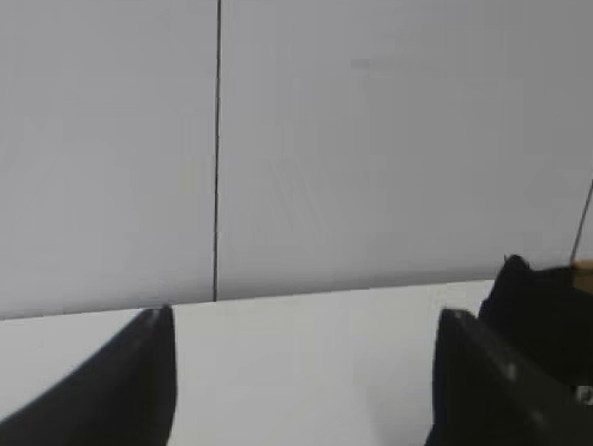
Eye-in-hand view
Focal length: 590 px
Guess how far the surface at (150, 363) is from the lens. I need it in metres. 0.105 metres or so.
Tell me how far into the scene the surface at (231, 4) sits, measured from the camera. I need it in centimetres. About 44.2 centimetres.
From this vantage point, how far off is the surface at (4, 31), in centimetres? It's roughly 41.4 centimetres from the lens.
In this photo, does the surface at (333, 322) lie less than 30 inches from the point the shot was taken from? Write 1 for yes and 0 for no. 1
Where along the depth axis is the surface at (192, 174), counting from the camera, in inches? 19.4 inches.
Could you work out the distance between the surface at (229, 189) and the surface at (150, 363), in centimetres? That's roughly 41.0 centimetres.
